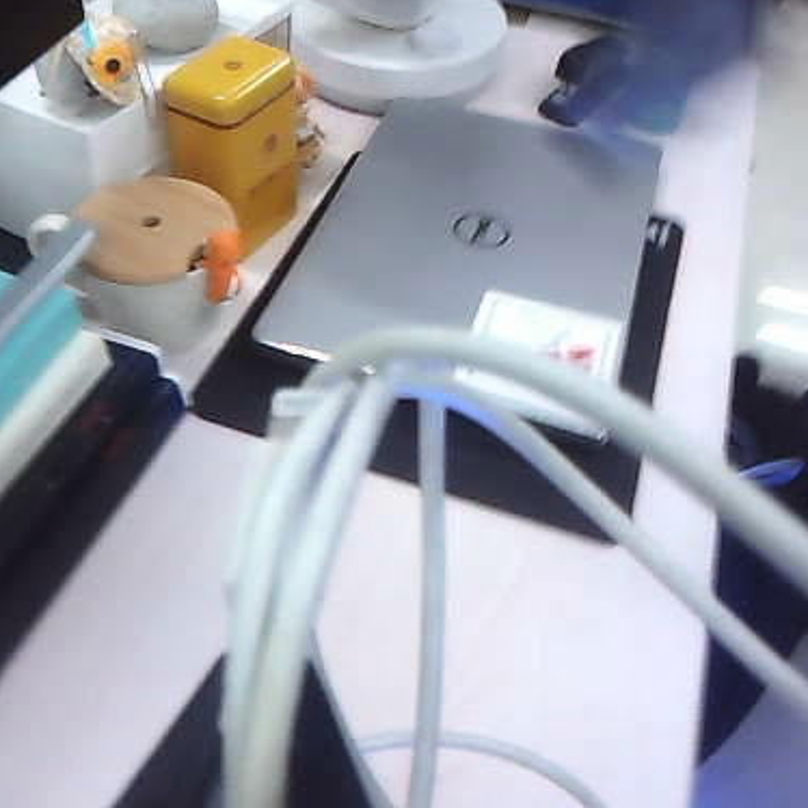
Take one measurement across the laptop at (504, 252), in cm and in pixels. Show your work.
True size ≈ 22.8 cm
Edge pixels: (320, 220), (635, 275)
Size in pixels = √((635 - 320)² + (275 - 220)²) = 320 px
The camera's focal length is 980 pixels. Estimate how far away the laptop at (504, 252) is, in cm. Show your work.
Depth = focal length · true size / size in pixels = 980 · 22.8 / 320 = 69.8 cm
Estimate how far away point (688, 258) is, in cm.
72.7
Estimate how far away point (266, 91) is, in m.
0.660
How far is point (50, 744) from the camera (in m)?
0.452
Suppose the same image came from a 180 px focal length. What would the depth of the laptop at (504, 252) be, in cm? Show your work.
Depth = focal length · true size / size in pixels = 180 · 22.8 / 320 = 12.8 cm
